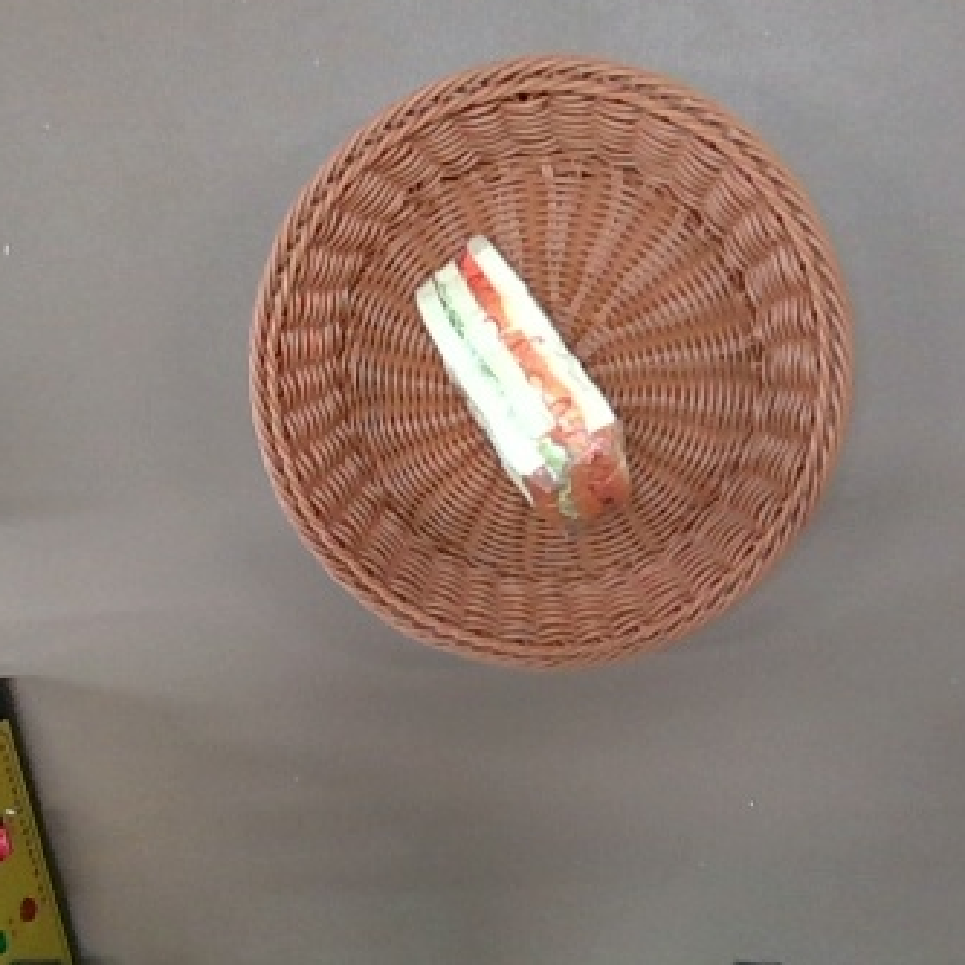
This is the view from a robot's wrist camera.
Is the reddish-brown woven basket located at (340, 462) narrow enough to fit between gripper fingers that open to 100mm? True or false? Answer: false
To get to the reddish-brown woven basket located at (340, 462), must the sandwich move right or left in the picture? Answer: left
